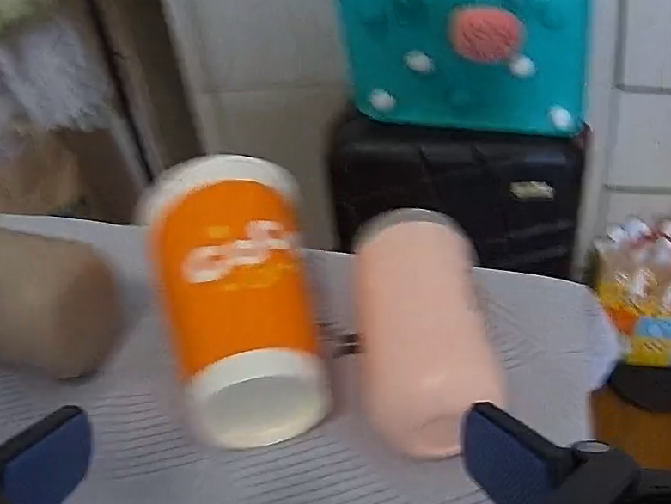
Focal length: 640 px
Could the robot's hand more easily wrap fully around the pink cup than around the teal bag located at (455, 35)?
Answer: yes
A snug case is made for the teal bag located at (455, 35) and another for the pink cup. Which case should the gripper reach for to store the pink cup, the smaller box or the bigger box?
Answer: the smaller box
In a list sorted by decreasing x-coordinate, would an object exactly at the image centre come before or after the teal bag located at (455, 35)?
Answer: after
